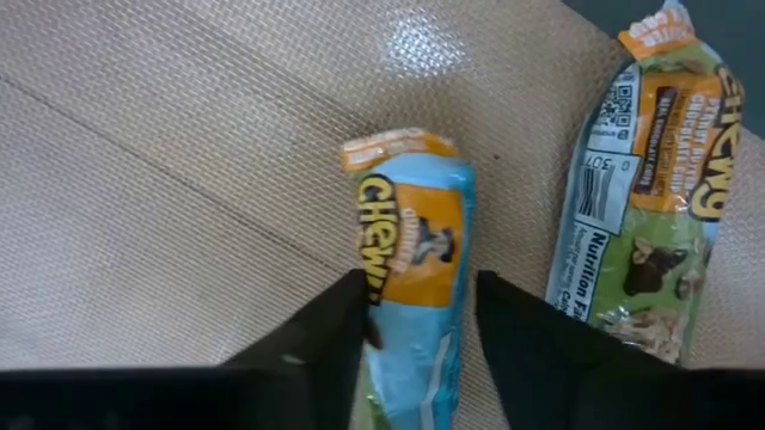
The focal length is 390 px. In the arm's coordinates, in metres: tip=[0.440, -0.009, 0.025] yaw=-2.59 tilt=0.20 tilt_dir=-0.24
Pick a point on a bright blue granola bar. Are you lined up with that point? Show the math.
Bright blue granola bar: pixel (412, 258)
Where the gripper would land: (421, 286)
Gap right in the picture ~ -0.002 m
Gap up in the picture ~ 0.013 m
Picture right, in the arm's axes = (cos(yaw), sin(yaw)) = (cos(-2.59), sin(-2.59)) = (-0.852, -0.524)
Picture up, in the arm's axes = (-sin(yaw), cos(yaw)) = (0.524, -0.852)
Move = gap right * picture right + gap up * picture up = -0.002 * (-0.852, -0.524) + 0.013 * (0.524, -0.852) = (0.009, -0.010) m
New position = tip + move = (0.440, -0.009) + (0.009, -0.010) = (0.449, -0.019) m
Length of the move = sqrt(0.009**2 + (-0.010)**2) = 0.013 m
Lined up (within 0.02 m)? 0.013 < 0.02, so yes
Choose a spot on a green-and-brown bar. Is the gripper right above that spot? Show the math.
Green-and-brown bar: pixel (650, 190)
Where the gripper would land: (421, 286)
Gap right in the picture ~ 0.053 m
Gap up in the picture ~ 0.029 m
Picture right, in the arm's axes = (cos(yaw), sin(yaw)) = (cos(-2.59), sin(-2.59)) = (-0.852, -0.524)
Picture up, in the arm's axes = (-sin(yaw), cos(yaw)) = (0.524, -0.852)
Move = gap right * picture right + gap up * picture up = 0.053 * (-0.852, -0.524) + 0.029 * (0.524, -0.852) = (-0.030, -0.052) m
New position = tip + move = (0.440, -0.009) + (-0.030, -0.052) = (0.410, -0.061) m
Length of the move = sqrt((-0.030)**2 + (-0.052)**2) = 0.060 m
Lined up (within 0.02 m)? 0.060 >= 0.02, so no
